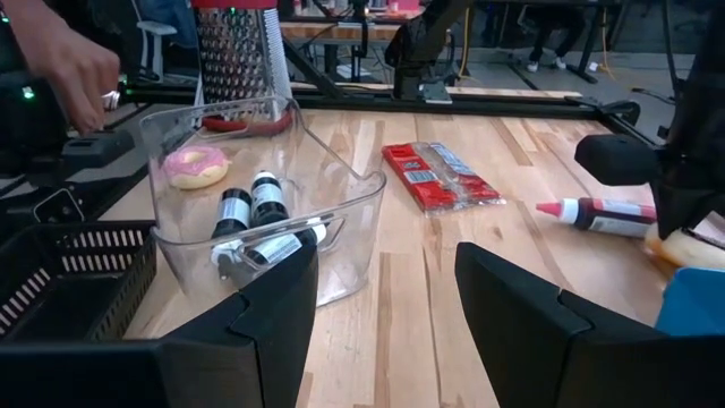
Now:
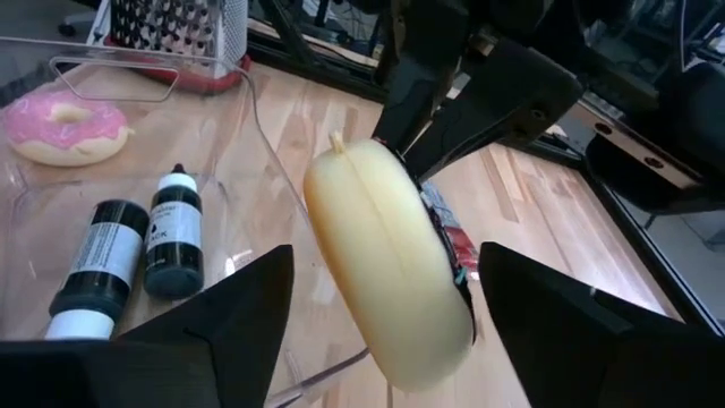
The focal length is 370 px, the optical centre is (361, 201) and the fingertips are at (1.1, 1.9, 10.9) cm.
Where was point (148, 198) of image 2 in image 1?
[249, 187]
